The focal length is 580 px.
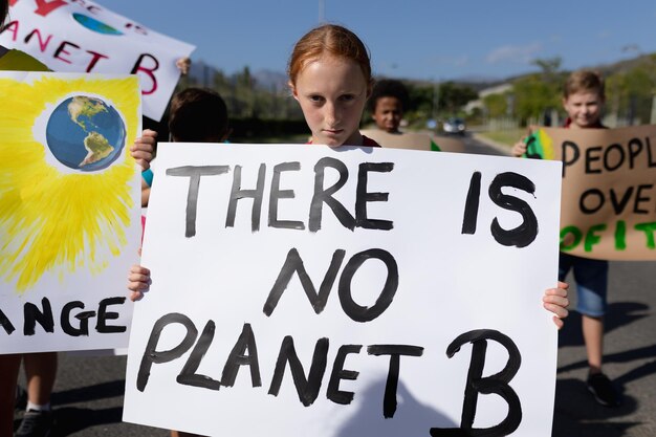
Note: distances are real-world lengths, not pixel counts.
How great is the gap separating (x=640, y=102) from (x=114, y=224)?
87.2 ft

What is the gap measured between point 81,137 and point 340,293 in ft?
3.03

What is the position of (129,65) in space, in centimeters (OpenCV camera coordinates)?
(-103, -79, 299)

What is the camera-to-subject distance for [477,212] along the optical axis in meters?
1.49

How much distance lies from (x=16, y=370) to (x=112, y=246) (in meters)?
0.64

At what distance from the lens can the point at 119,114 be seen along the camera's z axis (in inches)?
68.4

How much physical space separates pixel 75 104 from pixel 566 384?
8.97ft

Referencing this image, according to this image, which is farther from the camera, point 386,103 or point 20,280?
point 386,103

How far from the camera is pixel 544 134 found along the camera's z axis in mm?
2836

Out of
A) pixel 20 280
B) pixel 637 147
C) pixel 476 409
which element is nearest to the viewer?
pixel 476 409

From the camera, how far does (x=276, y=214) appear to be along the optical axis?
4.99 feet

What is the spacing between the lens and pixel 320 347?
1454 mm

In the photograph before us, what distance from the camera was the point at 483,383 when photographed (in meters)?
1.43

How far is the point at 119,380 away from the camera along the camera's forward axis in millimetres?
3139

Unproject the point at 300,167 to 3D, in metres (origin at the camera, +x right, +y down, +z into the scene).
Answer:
(-0.07, -0.14, 1.54)

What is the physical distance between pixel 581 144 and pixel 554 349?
1.64m

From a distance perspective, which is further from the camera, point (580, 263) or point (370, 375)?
point (580, 263)

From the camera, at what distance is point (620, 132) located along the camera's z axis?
2791 mm

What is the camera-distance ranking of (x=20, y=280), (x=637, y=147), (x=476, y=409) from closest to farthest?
1. (x=476, y=409)
2. (x=20, y=280)
3. (x=637, y=147)

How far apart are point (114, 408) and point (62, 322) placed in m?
1.30

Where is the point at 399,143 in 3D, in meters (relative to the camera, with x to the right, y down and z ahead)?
(0.37, -0.39, 2.96)

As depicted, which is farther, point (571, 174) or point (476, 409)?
point (571, 174)

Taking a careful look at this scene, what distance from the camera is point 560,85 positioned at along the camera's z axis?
1487 inches
